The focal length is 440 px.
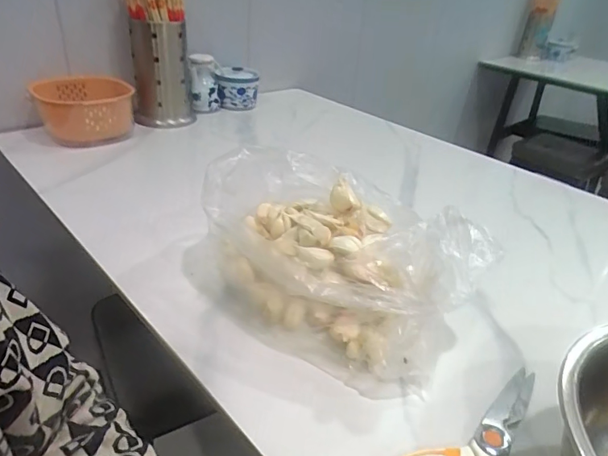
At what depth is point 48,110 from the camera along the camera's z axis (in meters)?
0.667

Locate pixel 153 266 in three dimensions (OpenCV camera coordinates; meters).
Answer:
(-0.159, 0.041, 0.461)

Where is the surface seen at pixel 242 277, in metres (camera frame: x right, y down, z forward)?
(-0.060, 0.048, 0.425)

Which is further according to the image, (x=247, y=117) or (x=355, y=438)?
(x=247, y=117)

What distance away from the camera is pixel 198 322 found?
15.75 inches

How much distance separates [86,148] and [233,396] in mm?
544

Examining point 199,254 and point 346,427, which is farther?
point 199,254

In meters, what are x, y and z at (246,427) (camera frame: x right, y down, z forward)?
(-0.042, 0.144, 0.317)

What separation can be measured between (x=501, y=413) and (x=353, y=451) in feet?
0.396

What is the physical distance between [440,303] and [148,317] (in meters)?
0.257

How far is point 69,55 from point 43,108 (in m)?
0.136

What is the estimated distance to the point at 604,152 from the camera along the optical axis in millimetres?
1473

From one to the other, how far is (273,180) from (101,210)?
0.776 ft

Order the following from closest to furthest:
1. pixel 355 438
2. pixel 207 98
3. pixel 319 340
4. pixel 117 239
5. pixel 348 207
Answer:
pixel 355 438, pixel 319 340, pixel 348 207, pixel 117 239, pixel 207 98

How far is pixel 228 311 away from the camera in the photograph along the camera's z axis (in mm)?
426

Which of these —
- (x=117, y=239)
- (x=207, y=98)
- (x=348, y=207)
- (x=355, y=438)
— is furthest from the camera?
(x=207, y=98)

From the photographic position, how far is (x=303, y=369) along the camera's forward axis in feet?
1.223

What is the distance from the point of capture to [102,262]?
1.501ft

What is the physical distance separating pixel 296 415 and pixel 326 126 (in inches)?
29.11

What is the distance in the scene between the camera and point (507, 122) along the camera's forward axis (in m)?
1.813

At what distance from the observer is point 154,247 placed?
0.485 m

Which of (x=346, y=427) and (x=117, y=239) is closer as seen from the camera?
(x=346, y=427)

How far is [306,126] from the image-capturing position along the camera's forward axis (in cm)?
100.9
